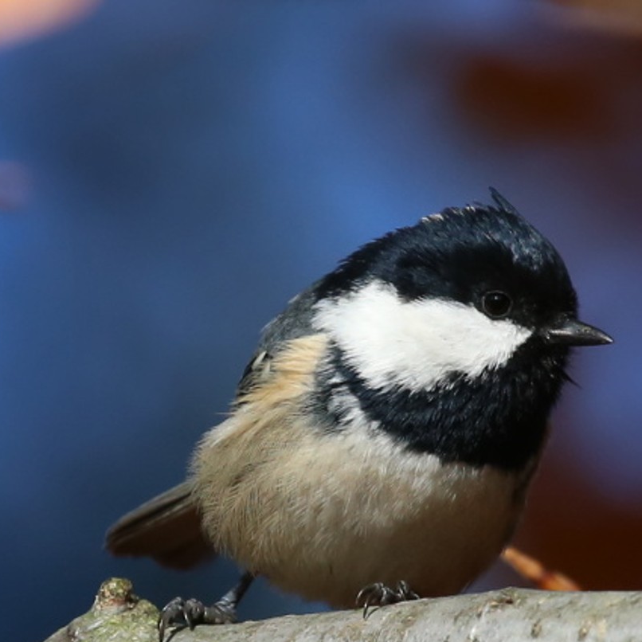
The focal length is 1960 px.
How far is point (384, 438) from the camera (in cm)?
21.1
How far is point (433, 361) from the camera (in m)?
0.216
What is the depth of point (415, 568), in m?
0.216
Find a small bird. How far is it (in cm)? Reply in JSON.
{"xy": [379, 424], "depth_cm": 21.1}
